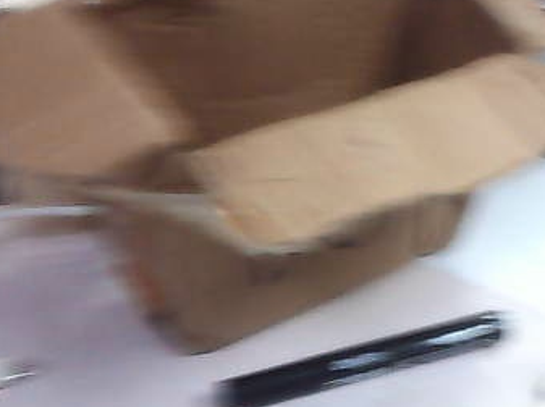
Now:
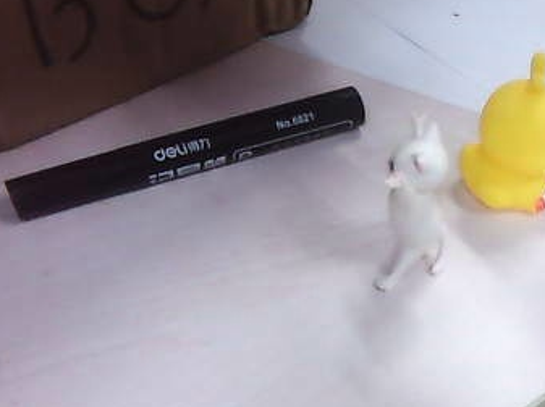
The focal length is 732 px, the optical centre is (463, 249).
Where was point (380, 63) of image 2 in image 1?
[515, 285]
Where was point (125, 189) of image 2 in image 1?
[306, 392]
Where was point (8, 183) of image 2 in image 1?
[216, 383]
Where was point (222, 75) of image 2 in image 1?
[383, 291]
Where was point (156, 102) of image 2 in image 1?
[330, 313]
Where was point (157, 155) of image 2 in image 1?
[333, 365]
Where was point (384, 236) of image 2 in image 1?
out of view
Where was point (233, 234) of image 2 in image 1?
out of view
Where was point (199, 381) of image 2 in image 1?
out of view
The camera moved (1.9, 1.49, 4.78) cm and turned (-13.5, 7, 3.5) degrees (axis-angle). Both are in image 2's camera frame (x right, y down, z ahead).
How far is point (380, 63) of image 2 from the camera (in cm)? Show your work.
Match in image 1: (515, 285)
Lens distortion: small
Corrected for the turn = (515, 285) rotated by (13.5, -7, -3.5) degrees = (422, 110)
Disparity in y = 110 - 63 = 47 px
Pixels from centre = 110 - 249 = -139 px
Depth = (focal length · move down - pixels from centre · move ahead) / disparity = (732 · 1.49 - (-139) · 4.78) / 47 = (1090.68 - (-664.42)) / 47 = 1755.1 / 47 = 37.3 cm
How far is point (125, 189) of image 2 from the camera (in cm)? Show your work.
Match in image 1: (306, 392)
Lens distortion: small
Corrected for the turn = (306, 392) rotated by (13.5, -7, -3.5) degrees = (217, 232)
Disparity in x = 217 - 125 = 92 px
Pixels from centre = 217 - 463 = -246 px
Depth = (focal length · move right - pixels from centre · move ahead) / disparity = (732 · 1.9 - (-246) · 4.78) / 92 = (1390.8 - (-1175.88)) / 92 = 2566.68 / 92 = 27.9 cm
